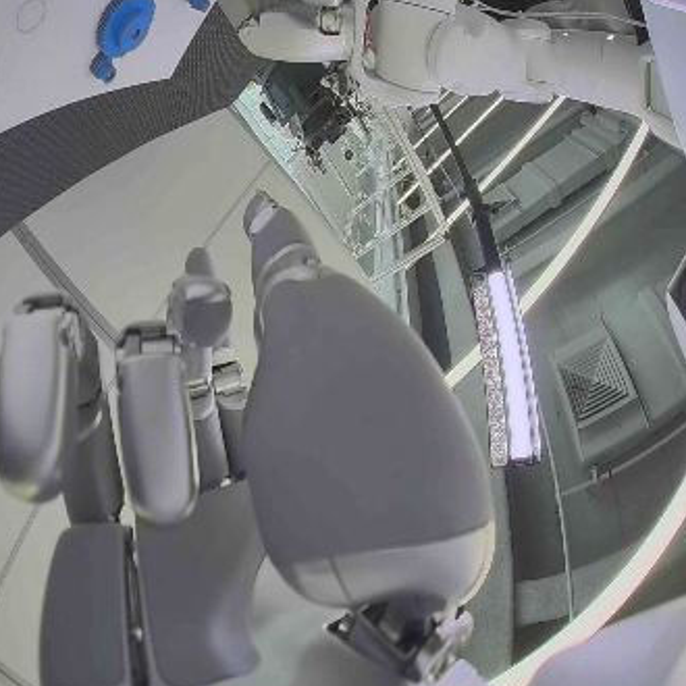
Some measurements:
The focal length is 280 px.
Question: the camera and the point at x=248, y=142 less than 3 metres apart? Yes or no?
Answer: Yes.

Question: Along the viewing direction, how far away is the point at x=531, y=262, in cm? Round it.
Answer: 268 centimetres.

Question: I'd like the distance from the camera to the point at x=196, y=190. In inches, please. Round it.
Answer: 38 inches.

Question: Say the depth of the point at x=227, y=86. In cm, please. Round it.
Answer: 51 centimetres.

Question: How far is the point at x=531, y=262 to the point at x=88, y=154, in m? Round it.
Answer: 3.44 metres.

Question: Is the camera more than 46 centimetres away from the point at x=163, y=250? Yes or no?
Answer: Yes.

